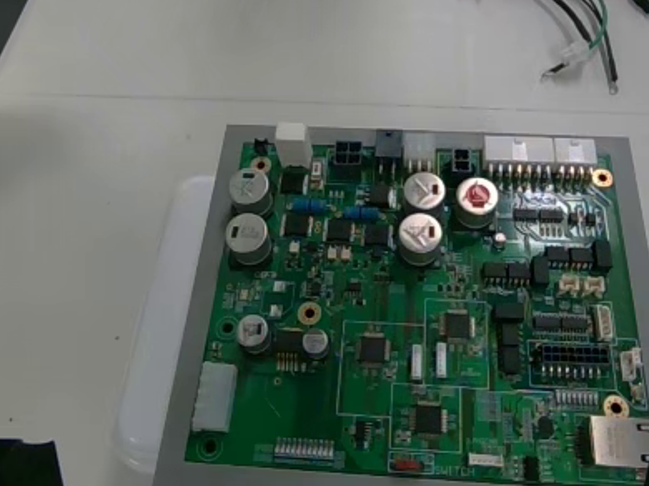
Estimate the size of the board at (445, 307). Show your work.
True size: about 17.2 cm
Edges: (213, 293), (637, 320)
Size in pixels = sqrt((637 - 213)^2 + (320 - 293)^2) = 425 px
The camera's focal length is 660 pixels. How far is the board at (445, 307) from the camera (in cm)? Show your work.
Depth = focal length * true size / size in pixels = 660 * 17.2 / 425 = 26.7 cm
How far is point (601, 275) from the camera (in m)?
0.270
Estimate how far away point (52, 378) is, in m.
0.389
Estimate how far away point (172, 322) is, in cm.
29.9
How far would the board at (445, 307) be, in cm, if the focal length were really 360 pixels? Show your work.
Depth = focal length * true size / size in pixels = 360 * 17.2 / 425 = 14.6 cm
